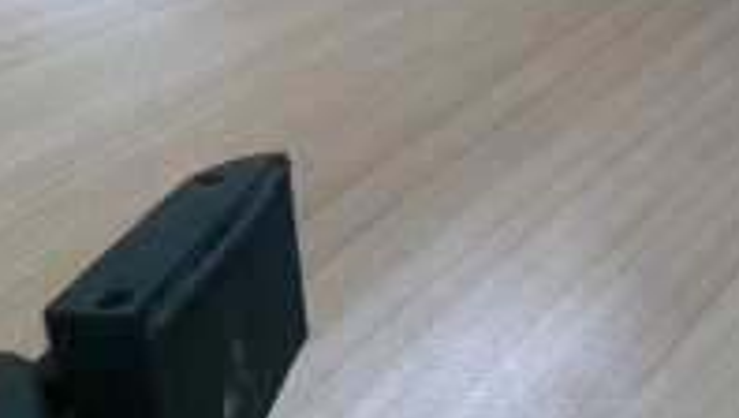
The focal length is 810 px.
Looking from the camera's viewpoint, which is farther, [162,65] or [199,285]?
[162,65]

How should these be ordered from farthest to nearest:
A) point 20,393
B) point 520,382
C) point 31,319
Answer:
point 31,319 > point 520,382 > point 20,393

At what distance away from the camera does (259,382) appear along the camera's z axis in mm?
97

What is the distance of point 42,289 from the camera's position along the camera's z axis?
0.180 metres

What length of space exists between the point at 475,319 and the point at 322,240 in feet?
0.124

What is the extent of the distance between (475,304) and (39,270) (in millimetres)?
90

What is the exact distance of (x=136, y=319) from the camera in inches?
2.93

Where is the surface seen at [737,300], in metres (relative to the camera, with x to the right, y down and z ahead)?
(0.077, 0.019, 0.160)

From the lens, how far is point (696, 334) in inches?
6.18

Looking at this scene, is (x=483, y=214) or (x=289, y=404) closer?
(x=289, y=404)

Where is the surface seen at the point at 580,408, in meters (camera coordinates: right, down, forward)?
(0.040, 0.039, 0.151)

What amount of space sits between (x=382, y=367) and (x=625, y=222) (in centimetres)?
6.2

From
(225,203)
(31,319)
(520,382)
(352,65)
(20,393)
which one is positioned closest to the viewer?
(20,393)

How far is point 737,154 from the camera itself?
182 millimetres

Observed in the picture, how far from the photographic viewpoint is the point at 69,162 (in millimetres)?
199

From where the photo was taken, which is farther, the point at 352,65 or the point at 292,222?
the point at 352,65

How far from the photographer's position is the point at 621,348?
15.7 cm

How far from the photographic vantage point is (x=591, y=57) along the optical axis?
0.204 m

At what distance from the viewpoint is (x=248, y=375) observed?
94 millimetres

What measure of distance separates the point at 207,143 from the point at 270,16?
0.144 feet

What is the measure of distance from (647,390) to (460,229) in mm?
53

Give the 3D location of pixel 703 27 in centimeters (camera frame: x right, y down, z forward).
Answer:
(9.0, -4.9, 20.7)

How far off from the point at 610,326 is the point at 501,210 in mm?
36
